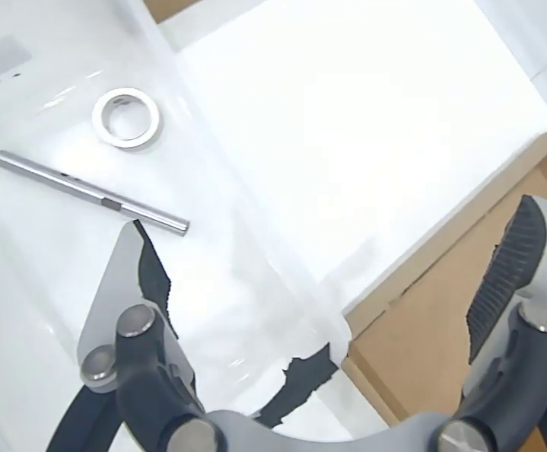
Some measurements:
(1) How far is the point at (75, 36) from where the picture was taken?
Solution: The depth is 26.8 centimeters.
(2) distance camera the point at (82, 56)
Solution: It's 29.3 centimeters away.
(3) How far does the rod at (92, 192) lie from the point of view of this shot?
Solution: I'd say 31.4 centimeters.
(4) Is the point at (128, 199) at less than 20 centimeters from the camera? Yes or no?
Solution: no
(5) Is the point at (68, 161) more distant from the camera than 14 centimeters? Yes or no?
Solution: yes
